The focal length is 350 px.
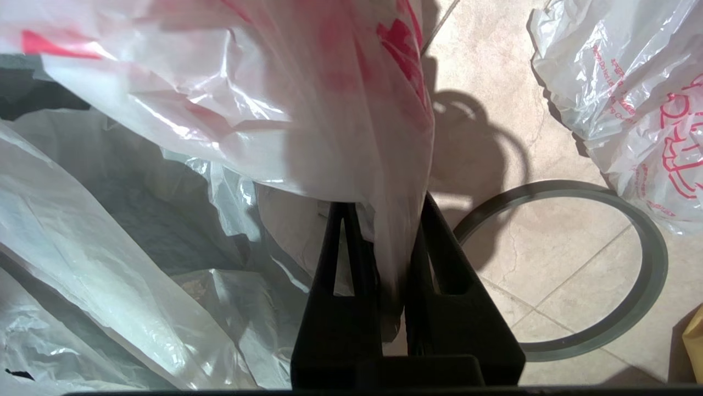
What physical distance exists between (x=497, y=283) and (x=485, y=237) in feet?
0.237

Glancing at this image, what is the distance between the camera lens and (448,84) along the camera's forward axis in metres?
0.333

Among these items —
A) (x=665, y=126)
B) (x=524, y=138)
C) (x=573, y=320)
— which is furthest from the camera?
(x=573, y=320)

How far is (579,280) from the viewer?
0.425 meters

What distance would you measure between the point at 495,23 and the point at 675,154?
176 millimetres

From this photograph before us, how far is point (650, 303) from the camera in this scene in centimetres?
42.5

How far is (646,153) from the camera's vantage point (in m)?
0.278

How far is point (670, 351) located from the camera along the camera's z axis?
46.2cm

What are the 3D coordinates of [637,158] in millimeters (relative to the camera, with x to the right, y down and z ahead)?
(232, -32, 285)

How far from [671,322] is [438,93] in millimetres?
421

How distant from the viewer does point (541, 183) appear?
0.374 metres

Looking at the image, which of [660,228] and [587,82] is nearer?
[587,82]

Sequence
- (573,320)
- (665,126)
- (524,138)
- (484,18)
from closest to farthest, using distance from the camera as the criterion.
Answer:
(665,126)
(484,18)
(524,138)
(573,320)

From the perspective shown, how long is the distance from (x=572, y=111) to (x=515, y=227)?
0.144m

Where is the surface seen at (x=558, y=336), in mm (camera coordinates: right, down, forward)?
(276, 185, 469)

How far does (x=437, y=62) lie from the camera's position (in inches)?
12.74

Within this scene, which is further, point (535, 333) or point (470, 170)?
point (535, 333)

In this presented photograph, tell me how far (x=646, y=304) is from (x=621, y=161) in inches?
9.60

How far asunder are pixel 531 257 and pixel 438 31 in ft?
0.906

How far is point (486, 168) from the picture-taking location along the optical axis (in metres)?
0.371

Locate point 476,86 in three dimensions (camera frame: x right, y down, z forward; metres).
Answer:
(0.116, -0.105, 0.331)

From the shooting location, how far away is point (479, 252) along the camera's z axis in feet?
1.374
